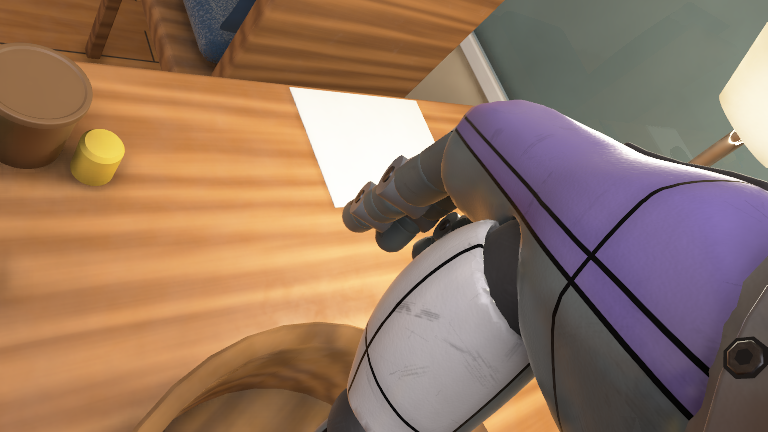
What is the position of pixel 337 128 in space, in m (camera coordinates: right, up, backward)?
(-0.077, 0.144, -0.896)

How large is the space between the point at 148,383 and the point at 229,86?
439mm

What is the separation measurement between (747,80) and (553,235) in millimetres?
597

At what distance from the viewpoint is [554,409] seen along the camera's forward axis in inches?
2.96

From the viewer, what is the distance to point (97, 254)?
573mm

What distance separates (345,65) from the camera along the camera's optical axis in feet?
3.59

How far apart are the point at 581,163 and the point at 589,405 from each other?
0.04 meters

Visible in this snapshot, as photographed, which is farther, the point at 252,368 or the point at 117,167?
the point at 117,167

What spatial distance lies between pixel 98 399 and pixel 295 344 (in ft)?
0.65

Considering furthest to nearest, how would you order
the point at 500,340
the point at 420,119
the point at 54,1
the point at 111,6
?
1. the point at 54,1
2. the point at 111,6
3. the point at 420,119
4. the point at 500,340

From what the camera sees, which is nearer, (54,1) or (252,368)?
(252,368)

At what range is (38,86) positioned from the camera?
515 millimetres

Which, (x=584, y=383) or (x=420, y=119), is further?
(x=420, y=119)

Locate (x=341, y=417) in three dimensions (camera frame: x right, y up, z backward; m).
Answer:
(-0.009, -0.040, -0.109)

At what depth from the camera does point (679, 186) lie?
0.07 m

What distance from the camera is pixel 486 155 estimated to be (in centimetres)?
11.2

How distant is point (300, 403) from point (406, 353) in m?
0.56

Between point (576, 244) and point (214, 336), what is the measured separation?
0.59 metres

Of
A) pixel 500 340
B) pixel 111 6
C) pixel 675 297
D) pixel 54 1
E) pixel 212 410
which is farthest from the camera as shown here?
pixel 54 1

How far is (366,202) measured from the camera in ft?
0.64

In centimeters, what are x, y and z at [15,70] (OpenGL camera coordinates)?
(-34.5, 13.6, -50.8)

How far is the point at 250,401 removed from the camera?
582 millimetres

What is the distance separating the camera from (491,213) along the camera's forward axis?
103mm
